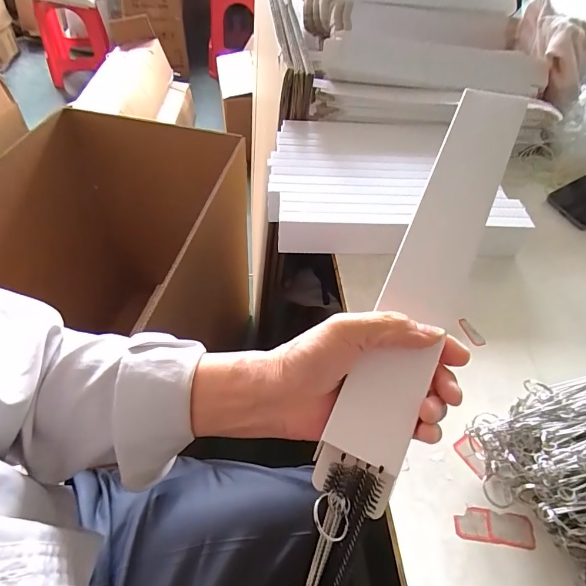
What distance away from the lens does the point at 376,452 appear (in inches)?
9.39

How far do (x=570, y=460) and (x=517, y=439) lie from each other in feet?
0.116

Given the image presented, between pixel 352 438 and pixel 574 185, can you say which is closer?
pixel 352 438

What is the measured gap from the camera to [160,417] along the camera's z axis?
0.277 m

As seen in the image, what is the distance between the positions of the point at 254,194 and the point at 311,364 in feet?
3.652

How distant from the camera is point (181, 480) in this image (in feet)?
1.415

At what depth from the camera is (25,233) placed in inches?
45.60

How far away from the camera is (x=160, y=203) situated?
1.077 m

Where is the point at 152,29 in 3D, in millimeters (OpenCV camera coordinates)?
(-761, -1422, 2065)

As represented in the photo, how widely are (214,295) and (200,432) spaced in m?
0.852

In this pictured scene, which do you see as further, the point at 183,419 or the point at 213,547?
the point at 213,547

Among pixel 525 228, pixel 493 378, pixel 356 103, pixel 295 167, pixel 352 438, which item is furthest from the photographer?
pixel 356 103

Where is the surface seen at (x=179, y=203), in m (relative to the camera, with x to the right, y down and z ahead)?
(-0.317, -0.251, 1.069)

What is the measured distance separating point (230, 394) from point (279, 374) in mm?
42

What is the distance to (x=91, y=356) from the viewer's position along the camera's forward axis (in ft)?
0.958

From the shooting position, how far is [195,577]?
0.376 metres

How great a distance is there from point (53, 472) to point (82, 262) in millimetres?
1081

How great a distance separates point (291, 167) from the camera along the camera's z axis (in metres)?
0.514

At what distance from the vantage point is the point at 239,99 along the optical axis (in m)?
1.596

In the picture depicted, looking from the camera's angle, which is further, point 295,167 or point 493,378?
point 295,167

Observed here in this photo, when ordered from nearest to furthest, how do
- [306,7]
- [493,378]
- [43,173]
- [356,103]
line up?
[493,378], [356,103], [306,7], [43,173]

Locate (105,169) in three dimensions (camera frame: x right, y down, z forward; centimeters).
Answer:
(-49.9, -32.9, 101.6)

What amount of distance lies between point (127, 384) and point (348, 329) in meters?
0.166
